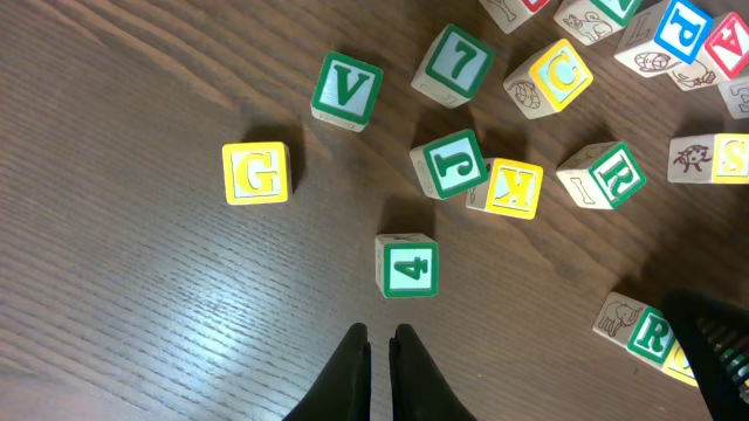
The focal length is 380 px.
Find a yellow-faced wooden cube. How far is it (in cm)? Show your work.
Pixel: (255, 161)
Edge pixels: (225, 175), (288, 171)
Span in pixels = √((288 - 225)² + (175 - 171)²) = 63 px
Physical span ≈ 3.1 cm
Distance = focal length × physical span / span in pixels = 380 × 3.1 / 63 = 18.7 cm
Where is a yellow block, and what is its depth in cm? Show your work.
Pixel: (513, 194)
Edge pixels: (509, 215), (519, 163)
Span in pixels = √((519 - 509)² + (215 - 163)²) = 53 px
Physical span ≈ 2.9 cm
Distance = focal length × physical span / span in pixels = 380 × 2.9 / 53 = 20.8 cm
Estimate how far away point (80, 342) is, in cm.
21.3
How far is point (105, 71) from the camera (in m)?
0.20
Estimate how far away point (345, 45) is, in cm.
21.9
